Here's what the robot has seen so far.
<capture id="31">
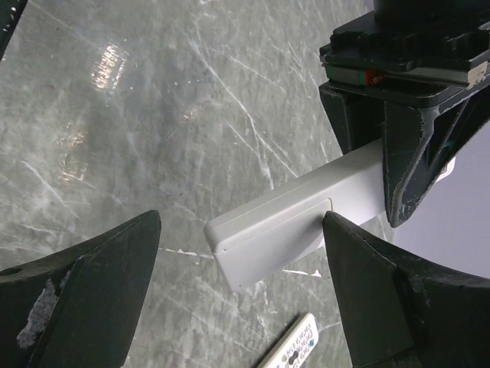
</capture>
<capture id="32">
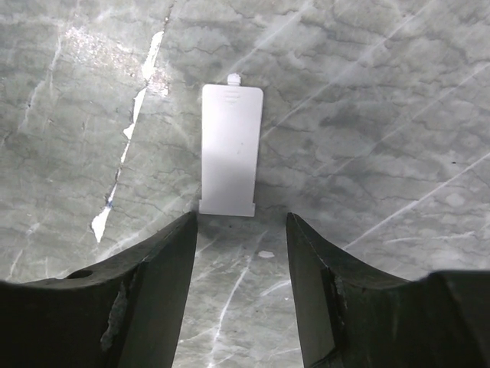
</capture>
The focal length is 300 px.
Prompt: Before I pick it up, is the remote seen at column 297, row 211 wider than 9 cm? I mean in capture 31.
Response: Nope

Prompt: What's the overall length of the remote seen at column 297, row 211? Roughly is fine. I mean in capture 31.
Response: 9 cm

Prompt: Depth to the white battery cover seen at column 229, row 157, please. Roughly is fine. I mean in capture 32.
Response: 13 cm

